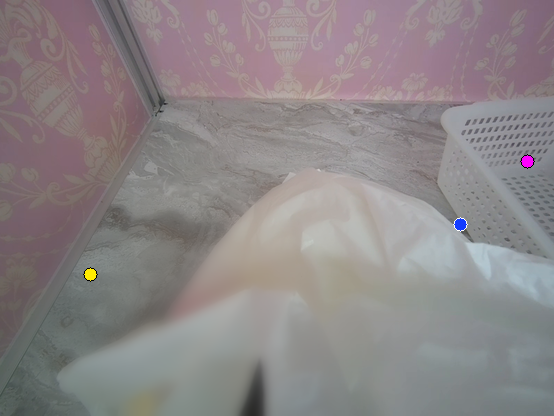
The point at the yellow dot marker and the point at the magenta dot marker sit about 64.9 centimeters from each other.
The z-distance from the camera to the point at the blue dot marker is 32.7 centimeters.
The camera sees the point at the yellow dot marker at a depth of 31.4 centimeters.
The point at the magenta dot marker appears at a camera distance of 35.0 centimeters.
